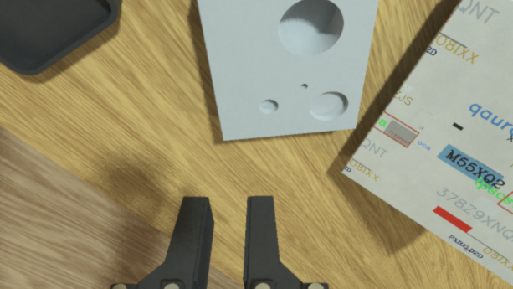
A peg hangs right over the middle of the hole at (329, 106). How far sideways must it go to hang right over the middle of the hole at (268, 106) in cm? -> 4 centimeters
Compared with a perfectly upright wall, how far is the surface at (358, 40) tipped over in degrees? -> 90°
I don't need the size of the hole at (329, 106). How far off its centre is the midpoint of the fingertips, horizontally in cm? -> 9 centimeters
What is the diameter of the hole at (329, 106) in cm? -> 3 centimeters
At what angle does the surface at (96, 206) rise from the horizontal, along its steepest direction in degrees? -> 90°
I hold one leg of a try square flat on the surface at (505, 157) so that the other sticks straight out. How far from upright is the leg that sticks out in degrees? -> 36°
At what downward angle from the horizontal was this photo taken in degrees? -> 42°
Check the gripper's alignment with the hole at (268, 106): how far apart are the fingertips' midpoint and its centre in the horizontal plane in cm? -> 6 centimeters
